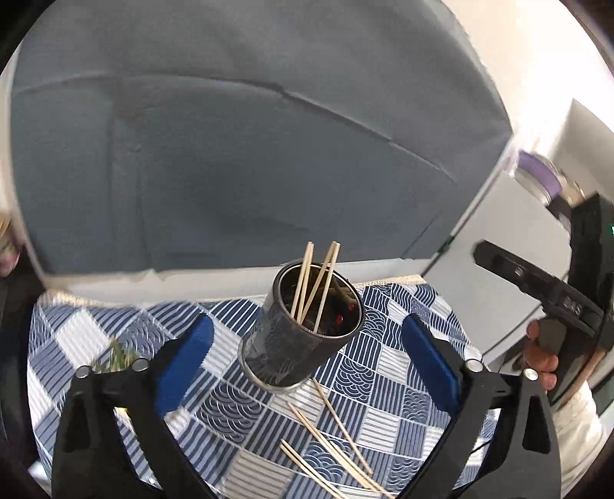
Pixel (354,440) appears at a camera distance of 265 mm.
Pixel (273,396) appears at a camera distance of 285 mm.
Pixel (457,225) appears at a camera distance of 812 mm.
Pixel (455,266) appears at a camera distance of 830 mm.
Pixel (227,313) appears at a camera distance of 358 mm.
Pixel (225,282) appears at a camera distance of 426 mm.
